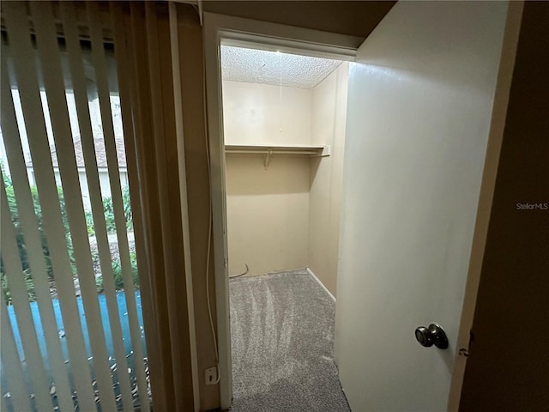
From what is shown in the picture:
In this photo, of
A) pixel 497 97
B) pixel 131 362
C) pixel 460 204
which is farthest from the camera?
pixel 131 362

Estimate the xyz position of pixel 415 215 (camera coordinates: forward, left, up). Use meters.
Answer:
(0.72, -0.47, -0.03)

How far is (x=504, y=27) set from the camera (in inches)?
17.8

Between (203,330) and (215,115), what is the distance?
43.6 inches

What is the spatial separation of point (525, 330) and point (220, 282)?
1245 millimetres

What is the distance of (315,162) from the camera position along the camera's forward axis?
257cm

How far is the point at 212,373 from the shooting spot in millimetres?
1200

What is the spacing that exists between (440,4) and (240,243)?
8.13 feet

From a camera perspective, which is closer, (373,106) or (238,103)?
(373,106)

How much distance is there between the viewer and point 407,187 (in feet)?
2.47

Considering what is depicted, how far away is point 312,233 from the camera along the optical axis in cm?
275

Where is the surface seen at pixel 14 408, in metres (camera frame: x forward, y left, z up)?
(0.92, 1.11, -0.87)

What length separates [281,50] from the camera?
1052 millimetres

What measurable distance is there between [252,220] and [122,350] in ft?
5.83

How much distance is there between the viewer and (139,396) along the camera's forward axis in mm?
1070

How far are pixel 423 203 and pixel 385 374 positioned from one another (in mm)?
731

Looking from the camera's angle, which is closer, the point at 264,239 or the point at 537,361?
the point at 537,361

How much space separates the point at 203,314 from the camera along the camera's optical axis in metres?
1.14

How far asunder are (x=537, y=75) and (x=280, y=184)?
7.07ft

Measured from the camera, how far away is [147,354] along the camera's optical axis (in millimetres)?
1079

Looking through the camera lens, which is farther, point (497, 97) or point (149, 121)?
point (149, 121)

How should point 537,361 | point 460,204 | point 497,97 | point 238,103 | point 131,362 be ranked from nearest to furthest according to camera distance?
point 497,97, point 460,204, point 537,361, point 131,362, point 238,103

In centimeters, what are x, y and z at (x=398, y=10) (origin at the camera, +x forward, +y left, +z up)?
(78, -45, 71)
